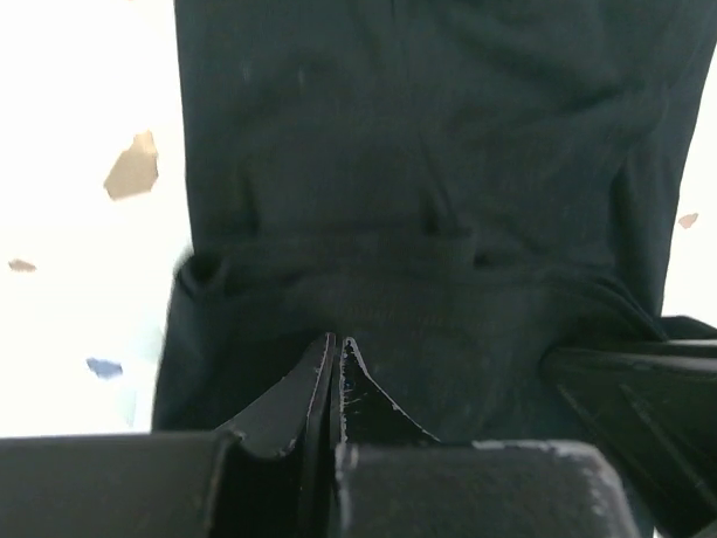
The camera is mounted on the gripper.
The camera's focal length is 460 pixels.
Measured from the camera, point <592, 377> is 182 millimetres away.
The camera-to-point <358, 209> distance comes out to 168 millimetres.
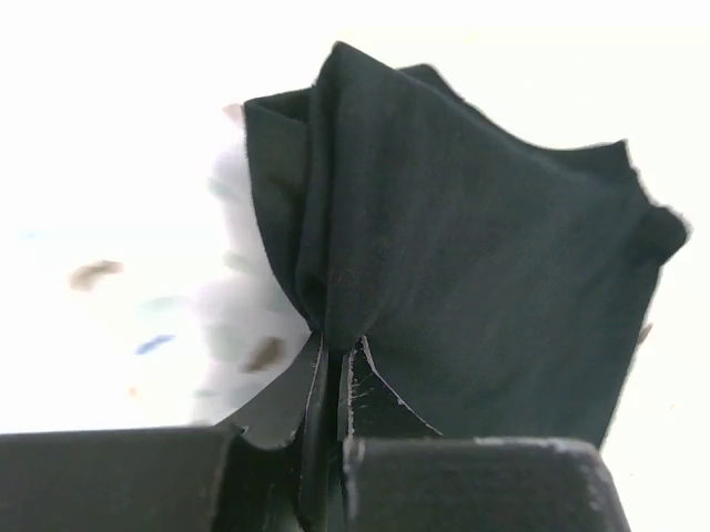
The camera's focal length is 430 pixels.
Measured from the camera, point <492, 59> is 192 millimetres away.
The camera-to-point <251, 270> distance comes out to 174 millimetres.
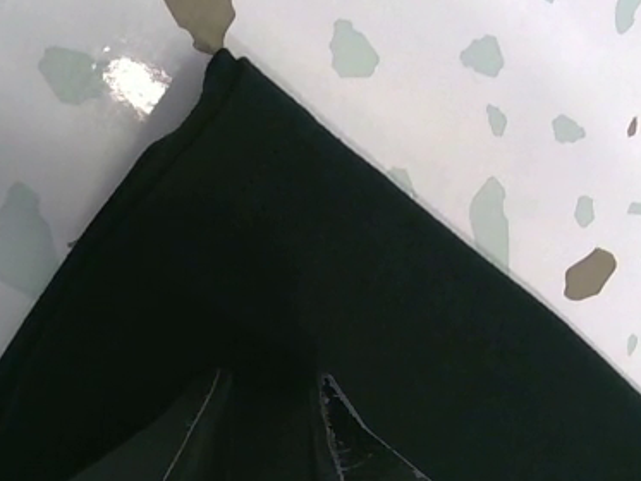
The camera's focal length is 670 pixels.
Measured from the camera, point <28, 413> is 135 millimetres away.
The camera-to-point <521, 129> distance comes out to 169 millimetres.
